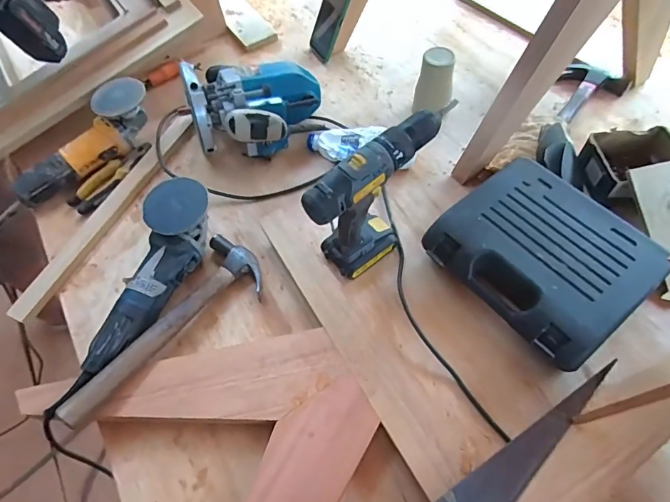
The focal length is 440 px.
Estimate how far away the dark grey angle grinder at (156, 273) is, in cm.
64.4
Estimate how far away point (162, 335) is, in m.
0.592
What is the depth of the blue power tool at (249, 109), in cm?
78.3
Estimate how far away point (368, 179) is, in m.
0.589
